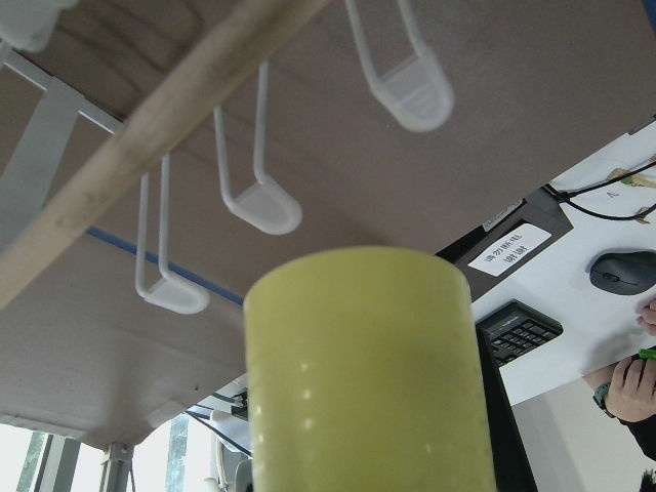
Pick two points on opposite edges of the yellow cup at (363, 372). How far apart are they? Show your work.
Real size ~ 6.4 cm
Opposite edges: (247, 378), (480, 366)
Apparent size = sqrt((480 - 247)**2 + (378 - 366)**2) = 233 px
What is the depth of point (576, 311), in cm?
76.1
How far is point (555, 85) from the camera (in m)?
0.329
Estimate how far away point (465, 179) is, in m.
0.386
